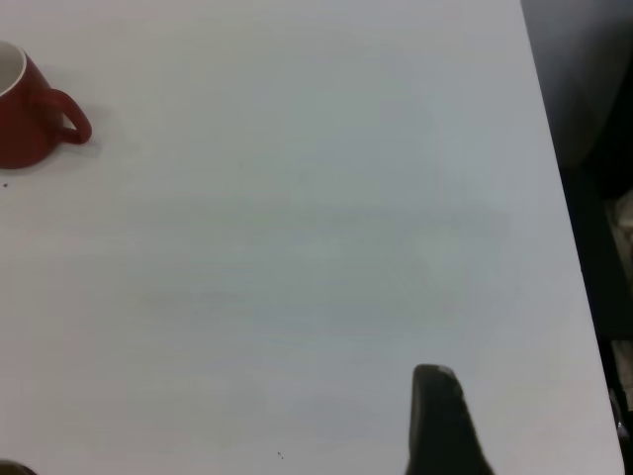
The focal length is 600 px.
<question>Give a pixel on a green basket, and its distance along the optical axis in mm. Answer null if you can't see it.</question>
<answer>null</answer>
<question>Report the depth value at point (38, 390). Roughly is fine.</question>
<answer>472 millimetres</answer>
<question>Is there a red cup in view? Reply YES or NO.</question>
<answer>YES</answer>
